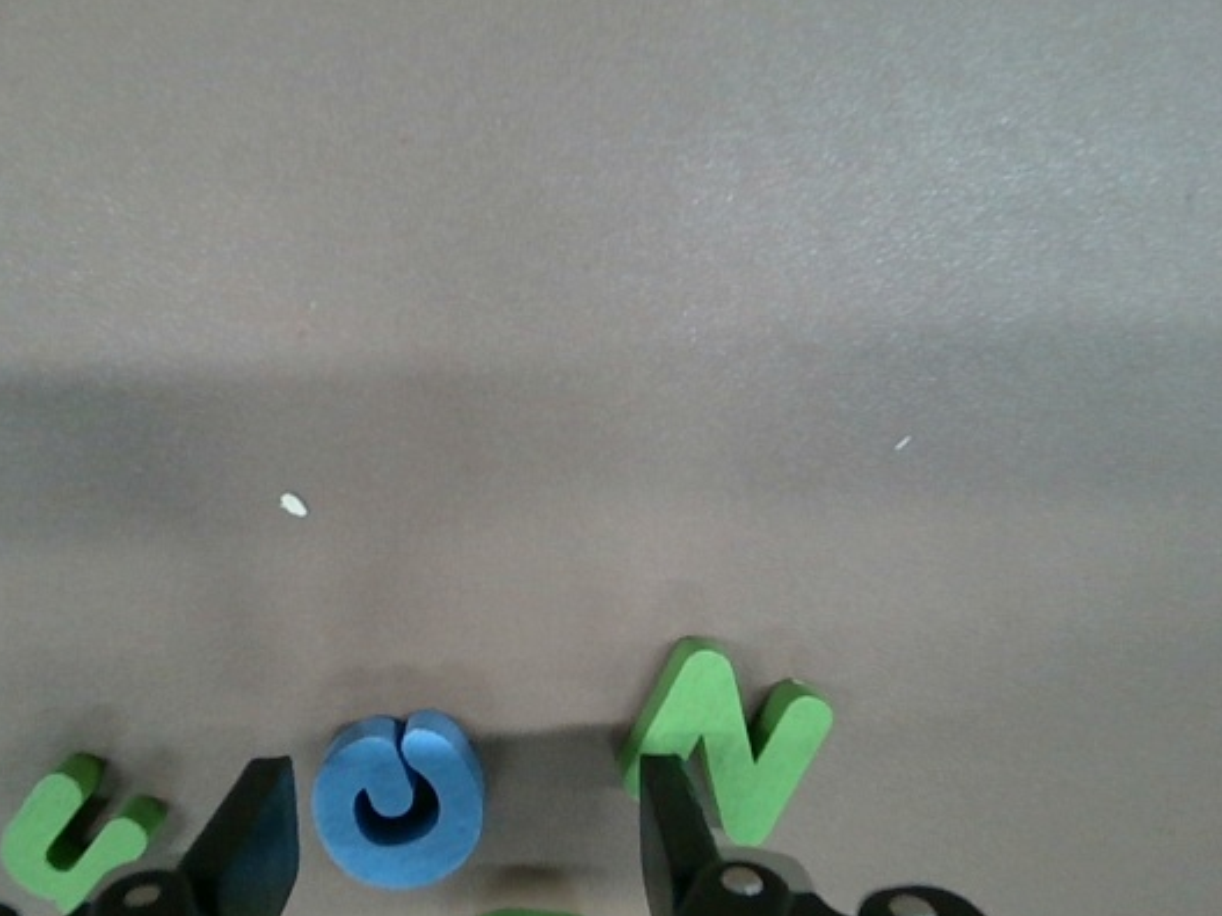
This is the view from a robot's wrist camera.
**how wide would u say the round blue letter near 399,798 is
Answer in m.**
Approximately 0.031 m

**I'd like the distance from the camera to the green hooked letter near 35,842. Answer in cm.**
Approximately 16.4 cm

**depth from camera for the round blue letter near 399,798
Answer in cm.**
Approximately 16.1 cm

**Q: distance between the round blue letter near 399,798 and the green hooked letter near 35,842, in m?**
Approximately 0.068 m

